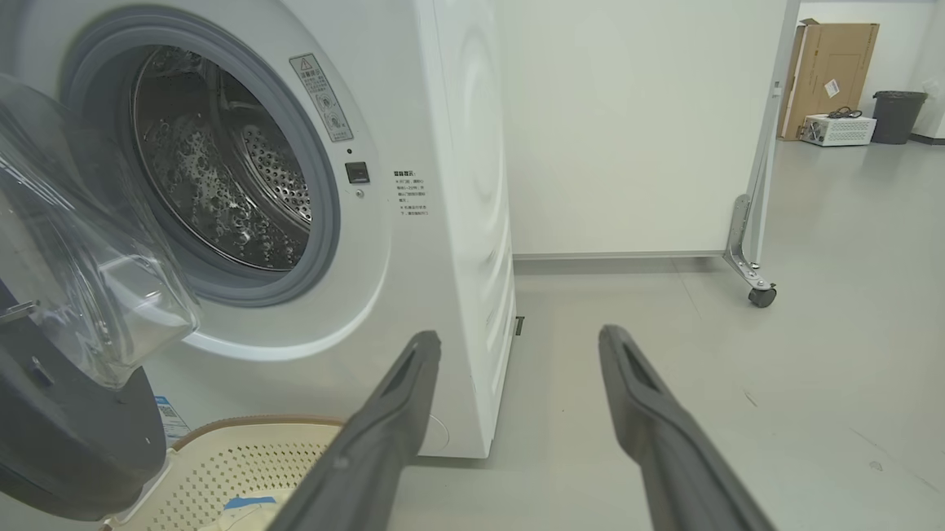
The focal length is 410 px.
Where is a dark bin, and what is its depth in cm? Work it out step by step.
Position in the image: (897, 111)
Endpoints: (873, 116), (916, 118)
Apparent size = √((916 − 873)² + (118 − 116)²) = 43 px
Real size ≈ 26.0 cm
Depth = focal length × real size ÷ apparent size = 410 × 26.0 ÷ 43 = 247.9 cm
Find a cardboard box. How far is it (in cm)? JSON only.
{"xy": [832, 54], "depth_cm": 236.3}
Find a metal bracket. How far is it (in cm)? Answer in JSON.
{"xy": [740, 212], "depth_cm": 105.7}
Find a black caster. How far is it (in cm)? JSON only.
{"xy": [762, 296], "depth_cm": 97.1}
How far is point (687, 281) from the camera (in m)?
1.115
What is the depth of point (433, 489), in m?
0.611
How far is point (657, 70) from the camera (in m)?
0.903
